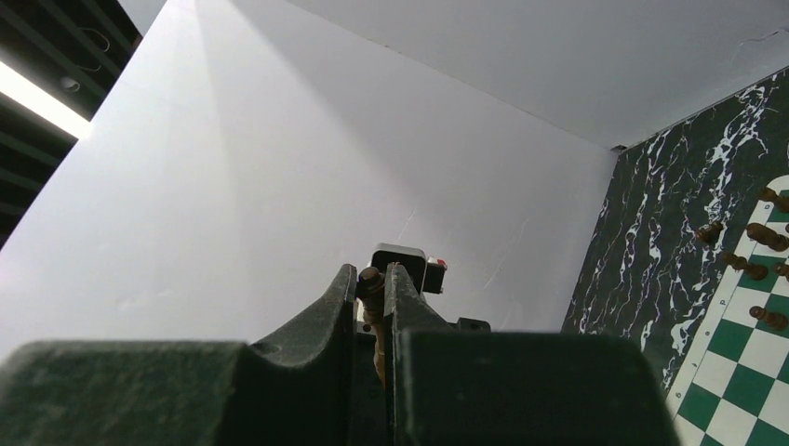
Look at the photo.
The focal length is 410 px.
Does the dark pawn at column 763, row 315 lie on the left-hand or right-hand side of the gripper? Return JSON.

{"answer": "right"}

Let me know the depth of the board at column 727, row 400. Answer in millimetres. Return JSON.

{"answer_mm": 378}

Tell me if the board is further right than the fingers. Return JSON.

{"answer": true}

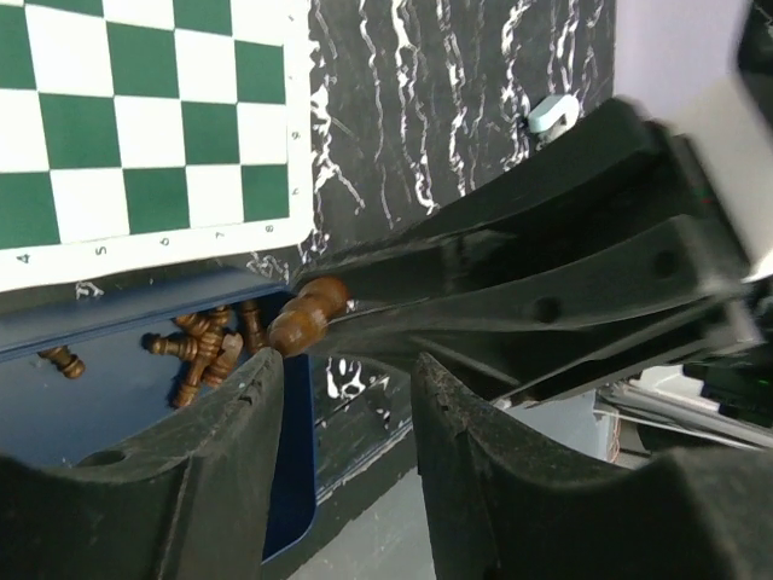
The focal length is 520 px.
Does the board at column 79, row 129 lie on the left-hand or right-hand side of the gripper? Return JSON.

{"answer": "left"}

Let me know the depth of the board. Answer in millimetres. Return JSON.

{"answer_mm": 265}

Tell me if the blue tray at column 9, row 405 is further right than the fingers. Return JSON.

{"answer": false}

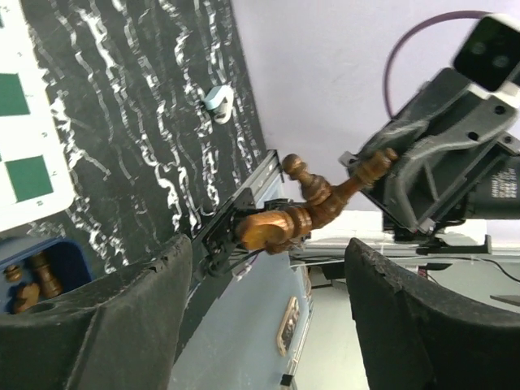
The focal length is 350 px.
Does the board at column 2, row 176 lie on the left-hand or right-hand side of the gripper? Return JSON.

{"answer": "left"}

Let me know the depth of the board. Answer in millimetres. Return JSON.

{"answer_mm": 297}

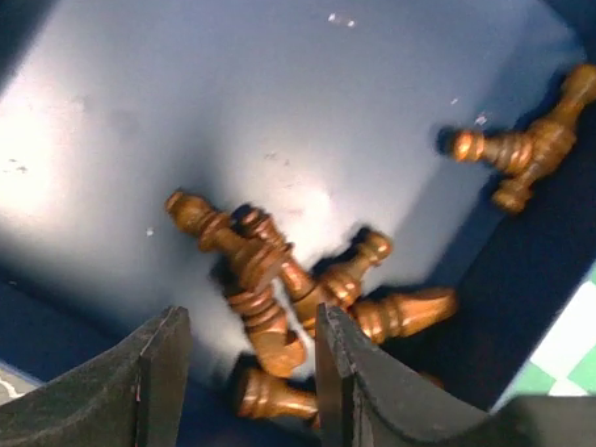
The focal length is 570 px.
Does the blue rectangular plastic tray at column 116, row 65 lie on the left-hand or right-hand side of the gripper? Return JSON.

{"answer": "left"}

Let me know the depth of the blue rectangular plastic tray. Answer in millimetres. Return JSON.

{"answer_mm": 183}

